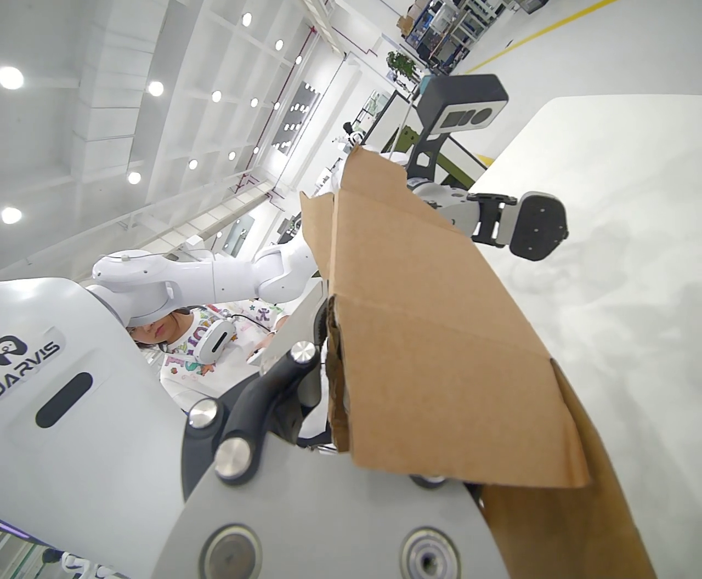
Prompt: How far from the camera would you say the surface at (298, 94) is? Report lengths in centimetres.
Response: The surface at (298, 94) has a depth from the camera of 574.9 centimeters.

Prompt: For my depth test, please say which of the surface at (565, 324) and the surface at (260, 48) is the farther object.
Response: When the surface at (565, 324) and the surface at (260, 48) are compared by camera distance, the farther is the surface at (260, 48).

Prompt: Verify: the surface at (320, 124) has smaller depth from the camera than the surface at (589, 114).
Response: No

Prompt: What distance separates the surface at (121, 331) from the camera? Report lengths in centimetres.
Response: In camera coordinates, the surface at (121, 331) has a depth of 36.4 centimeters.

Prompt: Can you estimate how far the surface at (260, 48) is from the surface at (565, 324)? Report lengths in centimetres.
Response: The estimated distance from the surface at (260, 48) to the surface at (565, 324) is 640.9 centimeters.

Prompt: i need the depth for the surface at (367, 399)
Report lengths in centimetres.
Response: The photo places the surface at (367, 399) at a depth of 6.0 centimeters.

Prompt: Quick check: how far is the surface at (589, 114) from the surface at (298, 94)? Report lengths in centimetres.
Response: Straight-line distance, the surface at (589, 114) to the surface at (298, 94): 674.2 centimeters.

